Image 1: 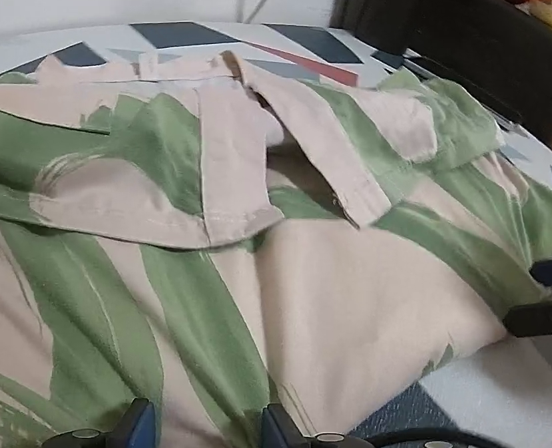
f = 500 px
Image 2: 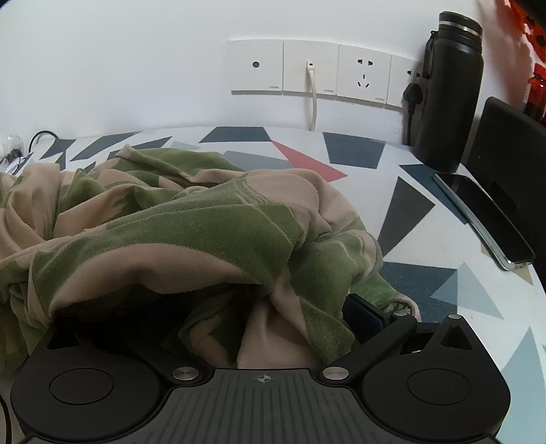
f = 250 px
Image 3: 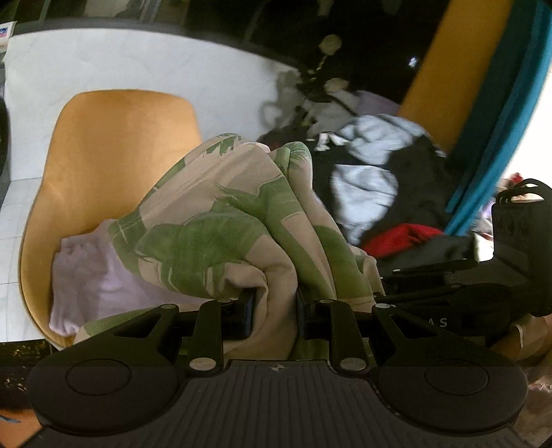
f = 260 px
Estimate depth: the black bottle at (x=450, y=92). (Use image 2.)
24.2 centimeters
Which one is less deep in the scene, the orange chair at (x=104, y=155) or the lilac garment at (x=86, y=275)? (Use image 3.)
the lilac garment
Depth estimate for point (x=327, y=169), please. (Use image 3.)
65.3 centimeters
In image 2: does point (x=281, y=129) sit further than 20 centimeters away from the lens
yes
